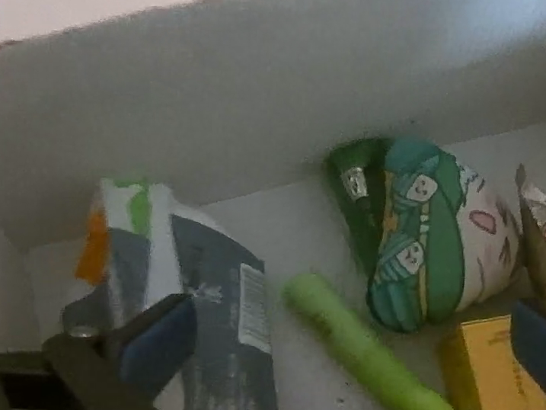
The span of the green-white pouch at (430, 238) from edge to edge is 6.3 centimetres.
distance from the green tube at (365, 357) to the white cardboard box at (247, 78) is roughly 11.0 centimetres
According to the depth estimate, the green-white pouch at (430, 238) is 20.8 centimetres from the camera.
